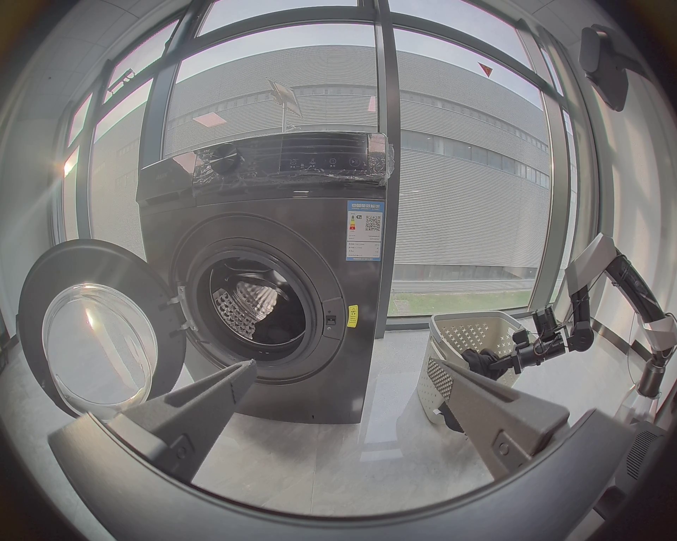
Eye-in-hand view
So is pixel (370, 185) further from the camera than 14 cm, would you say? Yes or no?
Yes.
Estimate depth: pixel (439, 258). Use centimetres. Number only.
95.8
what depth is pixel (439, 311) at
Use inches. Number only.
43.5
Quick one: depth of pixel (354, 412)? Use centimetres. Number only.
49.2
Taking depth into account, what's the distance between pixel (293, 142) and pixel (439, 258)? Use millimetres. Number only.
956
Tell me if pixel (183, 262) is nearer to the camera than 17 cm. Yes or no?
No.
